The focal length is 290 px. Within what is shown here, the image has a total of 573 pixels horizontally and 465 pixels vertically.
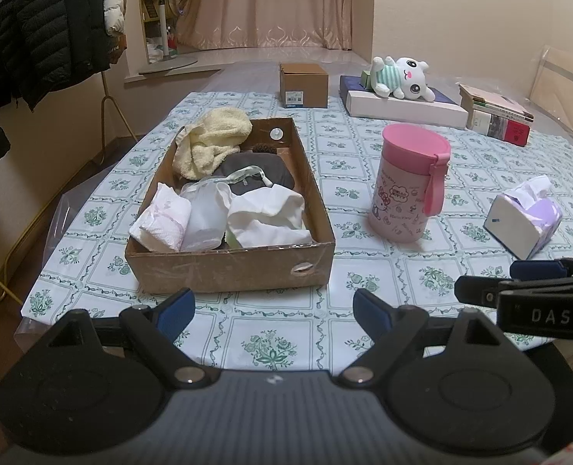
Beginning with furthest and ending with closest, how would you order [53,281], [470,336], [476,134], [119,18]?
1. [119,18]
2. [476,134]
3. [53,281]
4. [470,336]

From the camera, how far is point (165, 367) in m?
0.061

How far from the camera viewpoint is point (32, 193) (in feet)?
3.247

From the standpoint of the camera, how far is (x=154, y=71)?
4.638 ft

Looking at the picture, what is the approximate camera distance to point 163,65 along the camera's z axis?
4.874 ft

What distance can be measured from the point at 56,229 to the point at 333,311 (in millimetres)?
498

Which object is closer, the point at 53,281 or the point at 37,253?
the point at 53,281

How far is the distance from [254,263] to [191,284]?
0.250 feet

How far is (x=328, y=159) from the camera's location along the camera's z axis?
1.753 ft

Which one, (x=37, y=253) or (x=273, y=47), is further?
(x=273, y=47)

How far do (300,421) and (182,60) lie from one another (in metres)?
2.020

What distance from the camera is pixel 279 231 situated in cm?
32.1

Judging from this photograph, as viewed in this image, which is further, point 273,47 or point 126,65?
point 273,47

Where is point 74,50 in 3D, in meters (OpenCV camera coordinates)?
(-0.676, -0.581, 0.593)

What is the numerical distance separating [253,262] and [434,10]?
1.741 metres

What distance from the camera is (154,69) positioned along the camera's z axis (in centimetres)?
143.5

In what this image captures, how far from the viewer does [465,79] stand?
1343 mm

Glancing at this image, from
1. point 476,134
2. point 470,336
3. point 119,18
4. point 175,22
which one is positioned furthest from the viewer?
point 175,22

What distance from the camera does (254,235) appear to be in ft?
1.019

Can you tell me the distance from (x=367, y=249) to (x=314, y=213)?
0.084 m

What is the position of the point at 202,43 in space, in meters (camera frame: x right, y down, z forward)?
(-0.683, -1.558, 1.930)

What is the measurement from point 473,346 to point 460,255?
1.140ft

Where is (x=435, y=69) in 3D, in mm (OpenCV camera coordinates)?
(898, -951, 1337)
